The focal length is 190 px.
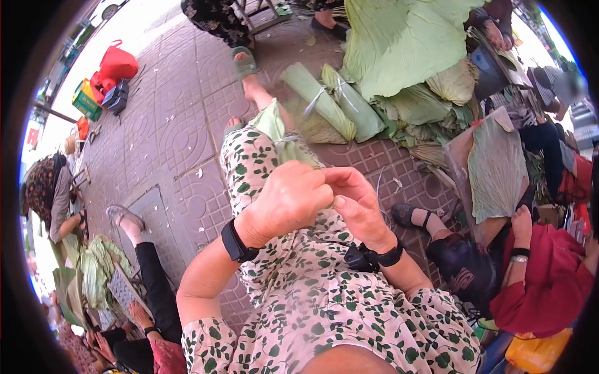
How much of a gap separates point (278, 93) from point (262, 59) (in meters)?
0.253

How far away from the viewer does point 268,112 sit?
0.537 metres

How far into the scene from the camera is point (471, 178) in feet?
1.230

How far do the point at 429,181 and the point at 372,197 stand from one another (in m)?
0.631

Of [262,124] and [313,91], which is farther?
[313,91]

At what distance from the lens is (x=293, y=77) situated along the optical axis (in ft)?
2.252

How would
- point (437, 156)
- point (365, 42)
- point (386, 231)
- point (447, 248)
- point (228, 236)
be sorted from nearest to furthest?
point (228, 236), point (386, 231), point (447, 248), point (365, 42), point (437, 156)

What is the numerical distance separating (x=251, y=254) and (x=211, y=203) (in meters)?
0.543

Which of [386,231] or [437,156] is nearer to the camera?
[386,231]

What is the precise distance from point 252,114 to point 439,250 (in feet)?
2.628

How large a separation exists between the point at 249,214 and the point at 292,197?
0.071 m

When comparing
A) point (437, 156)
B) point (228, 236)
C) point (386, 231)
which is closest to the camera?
point (228, 236)

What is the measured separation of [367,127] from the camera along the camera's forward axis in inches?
26.63

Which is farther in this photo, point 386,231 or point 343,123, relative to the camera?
point 343,123

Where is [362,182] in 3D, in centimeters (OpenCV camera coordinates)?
(6.5, -1.8, 25.4)

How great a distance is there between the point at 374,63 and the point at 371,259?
590mm

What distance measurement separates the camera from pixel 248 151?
1.007 feet

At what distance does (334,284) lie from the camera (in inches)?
11.20

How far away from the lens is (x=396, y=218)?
69.4 centimetres

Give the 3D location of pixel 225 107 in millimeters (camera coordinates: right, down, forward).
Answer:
(-380, -384, 705)

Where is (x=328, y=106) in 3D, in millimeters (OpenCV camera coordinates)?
(53, -328, 654)

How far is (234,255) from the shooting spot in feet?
0.746

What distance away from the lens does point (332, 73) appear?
0.658 metres
